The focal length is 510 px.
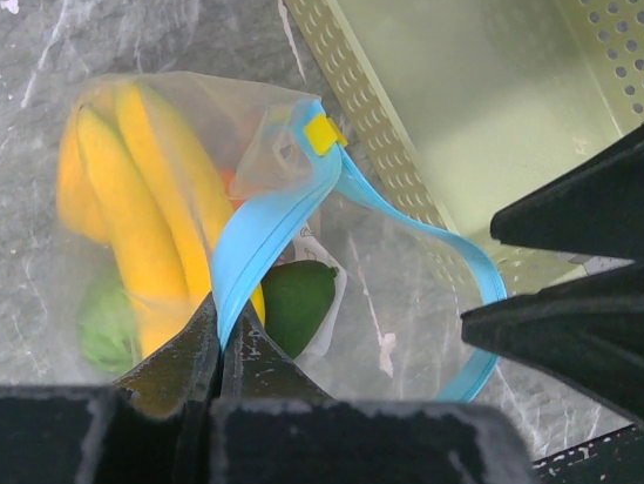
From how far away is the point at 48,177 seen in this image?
323mm

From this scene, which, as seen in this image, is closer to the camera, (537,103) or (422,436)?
(422,436)

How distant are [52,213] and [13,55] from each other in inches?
4.32

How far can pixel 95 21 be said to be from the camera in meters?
0.329

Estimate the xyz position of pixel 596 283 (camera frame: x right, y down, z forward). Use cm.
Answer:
(7.3, 1.1, 14.7)

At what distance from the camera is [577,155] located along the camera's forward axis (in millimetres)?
423

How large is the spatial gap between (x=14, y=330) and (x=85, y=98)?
0.541ft

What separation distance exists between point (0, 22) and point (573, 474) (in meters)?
0.541

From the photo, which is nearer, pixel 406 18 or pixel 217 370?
pixel 217 370

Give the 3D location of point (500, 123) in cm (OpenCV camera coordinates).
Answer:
(13.3, -9.0, 40.5)

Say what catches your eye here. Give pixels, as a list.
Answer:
- small yellow slider (325, 135)

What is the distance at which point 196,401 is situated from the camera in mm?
72

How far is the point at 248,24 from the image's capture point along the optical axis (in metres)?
0.355

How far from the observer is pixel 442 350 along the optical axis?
39.8 centimetres

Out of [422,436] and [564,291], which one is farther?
[564,291]

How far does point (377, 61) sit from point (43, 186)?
0.253 meters

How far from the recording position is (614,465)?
43.6 centimetres

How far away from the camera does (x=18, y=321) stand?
1.051 ft
